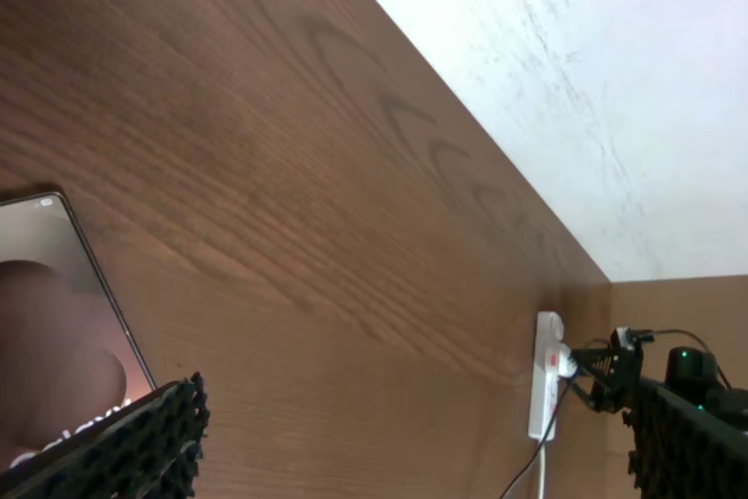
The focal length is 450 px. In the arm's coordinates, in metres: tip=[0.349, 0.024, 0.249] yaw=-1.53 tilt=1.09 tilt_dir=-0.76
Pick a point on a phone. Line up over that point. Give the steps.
Phone: pixel (66, 373)
Spot straight below the gripper: (43, 365)
Offset right in the picture ≈ 0.011 m
Offset up in the picture ≈ -0.004 m
Picture right, in the arm's axes = (cos(yaw), sin(yaw)) = (cos(-1.53), sin(-1.53)) = (0.041, -0.999)
Picture up, in the arm's axes = (-sin(yaw), cos(yaw)) = (0.999, 0.041)
Move = offset right × picture right + offset up × picture up = 0.011 × (0.041, -0.999) + (-0.004) × (0.999, 0.041) = (-0.004, -0.011) m
New position = tip + move = (0.349, 0.024) + (-0.004, -0.011) = (0.345, 0.013) m
Length of the move = √((-0.004)² + (-0.011)²) = 0.012 m
Lined up already (within 0.02 m)? 0.012 < 0.02, so yes
